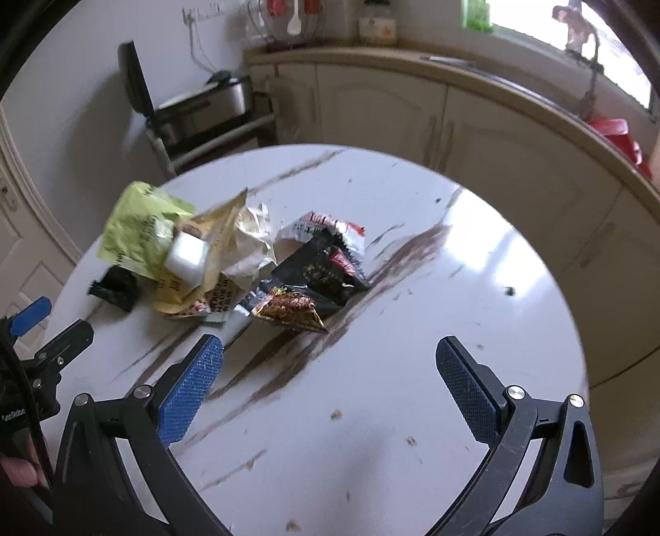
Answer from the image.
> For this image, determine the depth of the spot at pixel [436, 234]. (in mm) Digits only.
209
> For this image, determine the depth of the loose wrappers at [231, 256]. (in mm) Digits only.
170
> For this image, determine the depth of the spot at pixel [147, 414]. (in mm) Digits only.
51
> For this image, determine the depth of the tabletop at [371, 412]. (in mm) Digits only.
129
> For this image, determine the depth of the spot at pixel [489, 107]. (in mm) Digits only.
363
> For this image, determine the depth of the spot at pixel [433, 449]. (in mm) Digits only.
110
